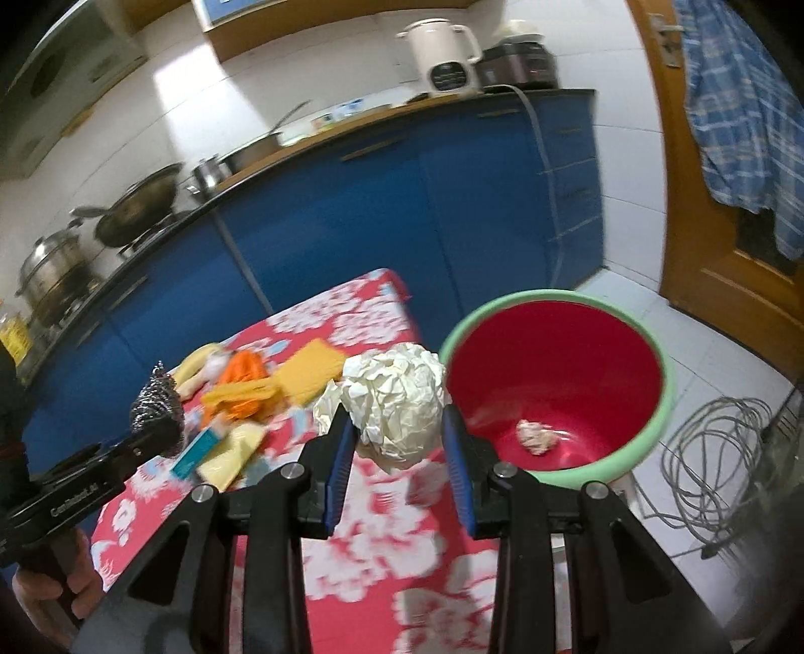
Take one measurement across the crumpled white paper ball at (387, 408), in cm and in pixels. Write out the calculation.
Real size ≈ 5.0 cm
Edge pixels: (359, 455), (424, 347)
Size in the image = √((424 - 359)² + (455 - 347)²) = 126 px
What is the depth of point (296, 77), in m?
0.784
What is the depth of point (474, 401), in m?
0.390
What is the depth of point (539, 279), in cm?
98.5
